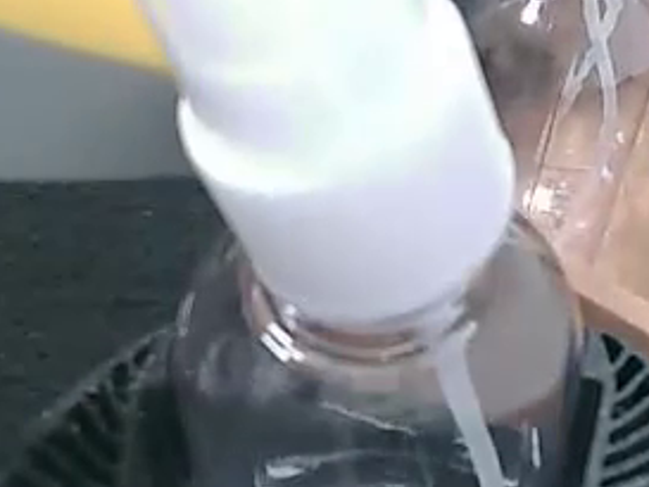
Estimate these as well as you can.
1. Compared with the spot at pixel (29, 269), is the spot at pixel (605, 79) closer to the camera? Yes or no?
yes
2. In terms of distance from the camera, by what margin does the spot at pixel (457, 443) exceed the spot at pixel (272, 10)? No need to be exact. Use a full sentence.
From the viewpoint, the spot at pixel (457, 443) is farther than the spot at pixel (272, 10) by approximately 36 millimetres.
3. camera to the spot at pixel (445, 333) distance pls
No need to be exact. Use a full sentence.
In this image, the depth of the spot at pixel (445, 333) is roughly 103 millimetres.
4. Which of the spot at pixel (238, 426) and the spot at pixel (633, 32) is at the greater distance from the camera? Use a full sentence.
Measured from the camera, the farther of the spot at pixel (238, 426) and the spot at pixel (633, 32) is the spot at pixel (633, 32).
